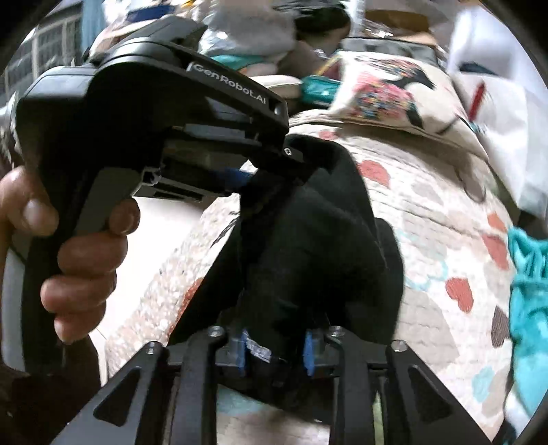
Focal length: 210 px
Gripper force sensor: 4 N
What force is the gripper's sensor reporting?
The gripper's force sensor reads 4 N.
How much distance separates the camera from the point at (216, 337)? Roughly is fine.
8 cm
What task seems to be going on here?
Someone is using a hand-held gripper to handle a piece of dark fabric on a bed.
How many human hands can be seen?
One hand
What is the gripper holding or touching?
Black fabric
